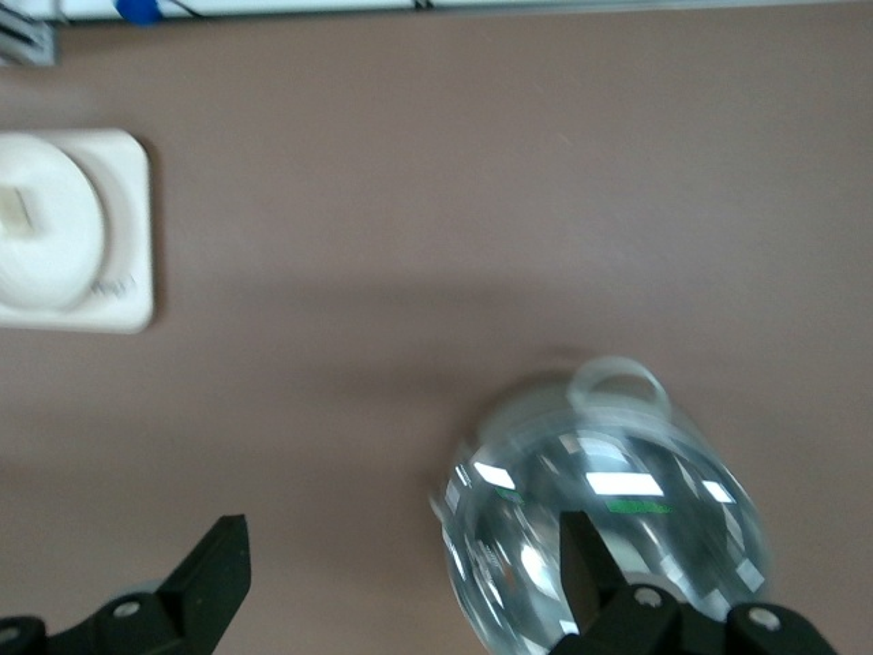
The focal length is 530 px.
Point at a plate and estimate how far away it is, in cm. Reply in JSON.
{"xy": [49, 266], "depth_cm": 62.1}
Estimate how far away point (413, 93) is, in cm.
52.4
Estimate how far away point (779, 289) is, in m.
0.485
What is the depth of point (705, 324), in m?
0.501
